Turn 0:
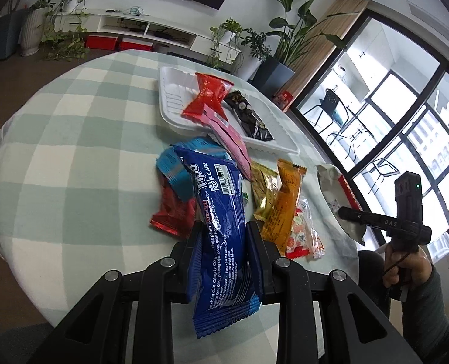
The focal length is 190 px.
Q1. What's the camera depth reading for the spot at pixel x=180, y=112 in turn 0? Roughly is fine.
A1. Close to 293 mm.

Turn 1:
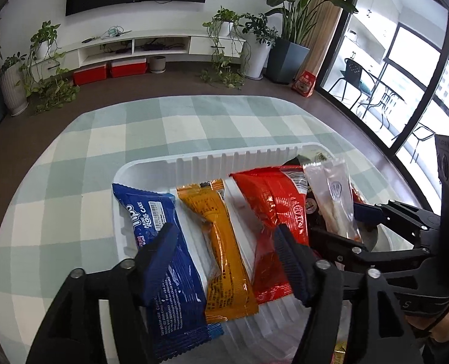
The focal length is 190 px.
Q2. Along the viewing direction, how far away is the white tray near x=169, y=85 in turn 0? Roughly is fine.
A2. Depth: 336 mm.

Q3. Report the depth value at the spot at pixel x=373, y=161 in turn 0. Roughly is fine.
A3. About 1722 mm.

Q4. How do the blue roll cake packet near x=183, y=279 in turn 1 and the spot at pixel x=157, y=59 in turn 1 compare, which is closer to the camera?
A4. The blue roll cake packet near x=183, y=279 in turn 1 is closer to the camera.

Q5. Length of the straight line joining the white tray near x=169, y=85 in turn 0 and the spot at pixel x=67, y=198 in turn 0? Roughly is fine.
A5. Around 298 mm, point to point.

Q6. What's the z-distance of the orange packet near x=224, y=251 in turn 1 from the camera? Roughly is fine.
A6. Looks like 141 mm.

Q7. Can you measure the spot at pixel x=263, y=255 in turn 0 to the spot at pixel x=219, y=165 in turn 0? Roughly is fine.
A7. About 64 mm apart.

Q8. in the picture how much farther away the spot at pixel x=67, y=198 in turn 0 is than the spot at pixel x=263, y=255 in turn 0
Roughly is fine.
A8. 47 mm.

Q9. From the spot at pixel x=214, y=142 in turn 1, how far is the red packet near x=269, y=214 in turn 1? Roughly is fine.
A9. My estimate is 147 mm.

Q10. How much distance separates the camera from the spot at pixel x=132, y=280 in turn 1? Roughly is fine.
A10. It's about 65 mm away.

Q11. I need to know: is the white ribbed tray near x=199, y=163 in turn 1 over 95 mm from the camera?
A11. yep

